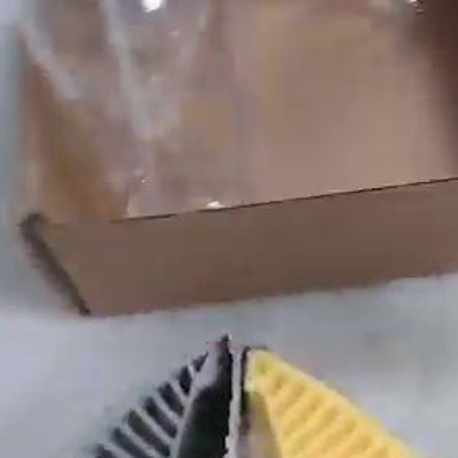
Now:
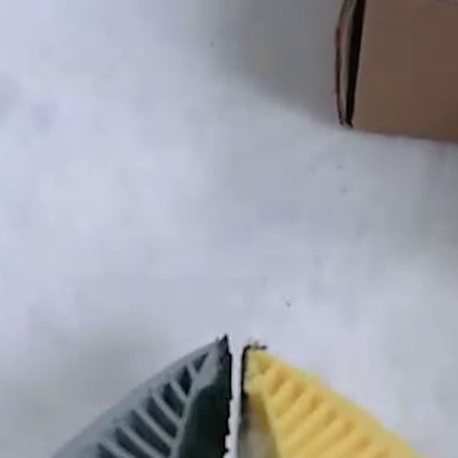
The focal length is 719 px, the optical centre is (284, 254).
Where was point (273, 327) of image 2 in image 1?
out of view
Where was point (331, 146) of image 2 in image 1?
[80, 337]
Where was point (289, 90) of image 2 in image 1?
[36, 294]
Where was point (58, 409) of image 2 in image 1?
out of view
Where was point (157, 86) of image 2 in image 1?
out of view
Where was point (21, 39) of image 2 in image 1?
out of view
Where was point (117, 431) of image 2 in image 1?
on the gripper
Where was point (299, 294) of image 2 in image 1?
out of view
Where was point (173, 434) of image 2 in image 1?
on the gripper
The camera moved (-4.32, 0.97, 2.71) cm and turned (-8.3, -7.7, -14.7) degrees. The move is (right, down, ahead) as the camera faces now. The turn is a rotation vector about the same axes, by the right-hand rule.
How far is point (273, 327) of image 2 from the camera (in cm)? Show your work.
Same point in image 1: out of view, so can't triangulate
Depth ≈ 16.7 cm
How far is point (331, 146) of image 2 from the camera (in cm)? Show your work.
Same point in image 1: (80, 337)
Lens distortion: small
Without the rotation = (80, 337) rotated by (8.3, 7.7, 14.7) degrees = (180, 192)
Shift in x = 180 − 331 = -151 px
Pixels from centre = 180 − 284 = -104 px
Depth = (focal length × move right − pixels from centre × move ahead) ÷ shift = (719 × (-4.32) − (-104) × 2.71) ÷ (-151) = (-3106.08 − (-281.84)) ÷ (-151) = -2824.24 ÷ (-151) = 18.7 cm
